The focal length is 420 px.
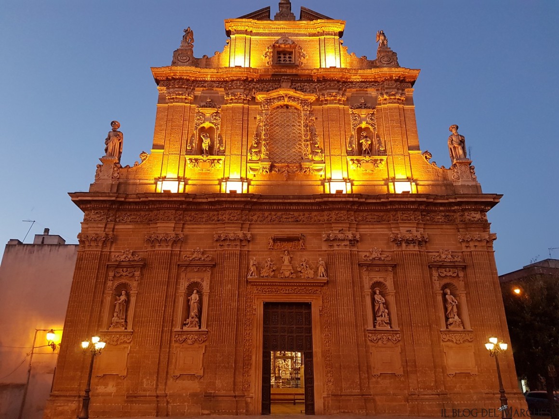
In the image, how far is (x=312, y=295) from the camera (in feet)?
51.1

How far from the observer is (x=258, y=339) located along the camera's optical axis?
15.1m

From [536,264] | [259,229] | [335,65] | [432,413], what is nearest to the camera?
[432,413]

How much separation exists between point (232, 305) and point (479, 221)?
10128 mm

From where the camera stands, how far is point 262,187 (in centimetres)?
1739

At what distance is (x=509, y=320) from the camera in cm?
1777

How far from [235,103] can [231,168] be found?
10.6 feet

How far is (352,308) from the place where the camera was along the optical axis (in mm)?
15281

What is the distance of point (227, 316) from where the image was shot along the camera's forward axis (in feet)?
49.6

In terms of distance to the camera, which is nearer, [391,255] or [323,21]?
[391,255]

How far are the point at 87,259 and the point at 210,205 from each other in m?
5.02

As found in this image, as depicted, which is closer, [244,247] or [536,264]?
[244,247]

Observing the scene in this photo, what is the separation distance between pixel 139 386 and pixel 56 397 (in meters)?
2.73

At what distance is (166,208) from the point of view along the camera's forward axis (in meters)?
16.6

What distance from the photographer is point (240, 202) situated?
54.1 feet

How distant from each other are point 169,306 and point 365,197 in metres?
8.54

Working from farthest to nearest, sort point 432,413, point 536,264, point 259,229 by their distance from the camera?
1. point 536,264
2. point 259,229
3. point 432,413

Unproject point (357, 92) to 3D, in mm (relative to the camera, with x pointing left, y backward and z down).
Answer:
(-3632, -19438, -5442)

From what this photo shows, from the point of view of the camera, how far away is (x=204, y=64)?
20047mm

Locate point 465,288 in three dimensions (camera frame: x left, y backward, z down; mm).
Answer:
(-7023, -15844, 2997)

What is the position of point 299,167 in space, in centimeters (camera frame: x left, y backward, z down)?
(-86, -1767, -176)

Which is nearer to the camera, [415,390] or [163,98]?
[415,390]

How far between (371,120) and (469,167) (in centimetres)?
461
